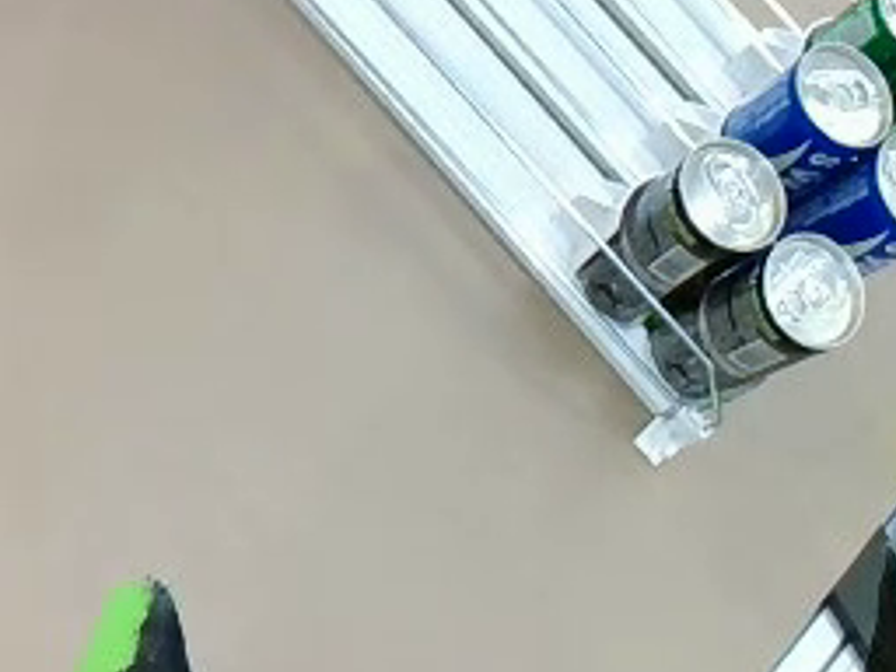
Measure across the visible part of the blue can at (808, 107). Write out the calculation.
Real size ≈ 5.0 cm
Endpoints: (783, 78), (856, 163)
Size in the image = √((856 − 783)² + (163 − 78)²) = 112 px
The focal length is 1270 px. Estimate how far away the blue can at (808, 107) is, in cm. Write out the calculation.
Distance from the camera = focal length × real size ÷ size in the image = 1270 × 5.0 ÷ 112 = 56.7 cm
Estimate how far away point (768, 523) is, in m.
0.63
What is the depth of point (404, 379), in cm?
59.5
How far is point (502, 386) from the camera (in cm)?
60.8
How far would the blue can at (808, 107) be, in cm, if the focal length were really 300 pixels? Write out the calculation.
Distance from the camera = focal length × real size ÷ size in the image = 300 × 5.0 ÷ 112 = 13.4 cm
